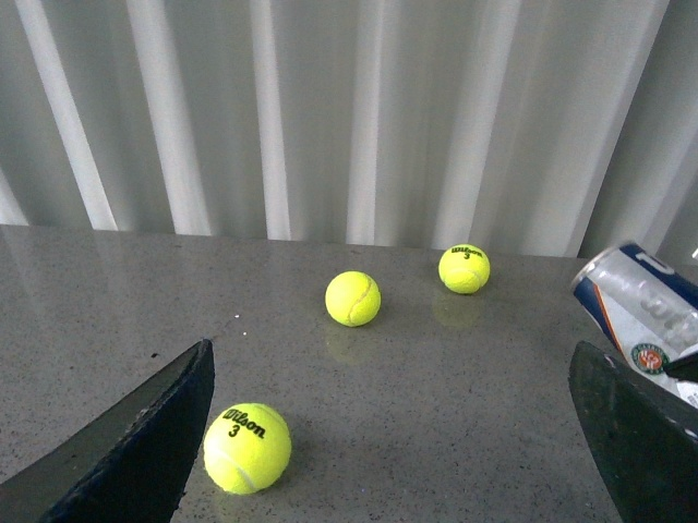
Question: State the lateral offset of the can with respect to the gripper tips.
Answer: Right 227 millimeters

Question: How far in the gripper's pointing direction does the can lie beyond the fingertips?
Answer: 205 millimeters

